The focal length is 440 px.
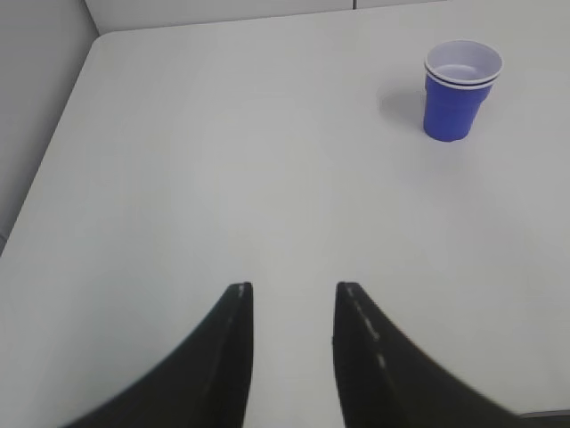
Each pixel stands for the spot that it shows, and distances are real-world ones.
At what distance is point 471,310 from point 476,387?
61 millimetres

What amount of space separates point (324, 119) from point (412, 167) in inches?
4.78

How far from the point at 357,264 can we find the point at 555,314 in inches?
6.34

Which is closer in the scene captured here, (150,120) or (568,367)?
(568,367)

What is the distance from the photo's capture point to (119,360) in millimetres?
359

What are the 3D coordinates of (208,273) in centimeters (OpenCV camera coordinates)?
(-7.0, 6.8, 40.4)

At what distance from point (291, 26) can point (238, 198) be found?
33.1 cm

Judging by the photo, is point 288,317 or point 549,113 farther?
point 549,113

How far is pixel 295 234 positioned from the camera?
42.3 cm

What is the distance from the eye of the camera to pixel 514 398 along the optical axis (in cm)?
32.0

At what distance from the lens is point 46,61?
561 millimetres

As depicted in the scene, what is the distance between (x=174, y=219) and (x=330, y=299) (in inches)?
7.04

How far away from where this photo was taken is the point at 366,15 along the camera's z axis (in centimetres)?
65.9

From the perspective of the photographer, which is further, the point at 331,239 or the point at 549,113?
the point at 549,113

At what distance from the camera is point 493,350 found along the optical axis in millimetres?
342

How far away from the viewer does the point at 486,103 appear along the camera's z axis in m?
0.520

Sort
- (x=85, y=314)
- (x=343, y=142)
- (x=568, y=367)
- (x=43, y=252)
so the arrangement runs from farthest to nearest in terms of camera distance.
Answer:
(x=343, y=142) > (x=43, y=252) > (x=85, y=314) > (x=568, y=367)

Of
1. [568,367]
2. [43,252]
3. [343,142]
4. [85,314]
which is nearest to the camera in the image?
[568,367]

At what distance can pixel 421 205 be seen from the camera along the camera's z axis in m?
0.434

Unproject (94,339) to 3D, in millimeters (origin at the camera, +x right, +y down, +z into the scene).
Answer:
(-160, 117, 372)

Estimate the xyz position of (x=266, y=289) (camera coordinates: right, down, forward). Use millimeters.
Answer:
(-16, 80, 389)

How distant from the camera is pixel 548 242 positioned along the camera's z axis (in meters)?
0.398

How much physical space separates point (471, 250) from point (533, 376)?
0.368ft
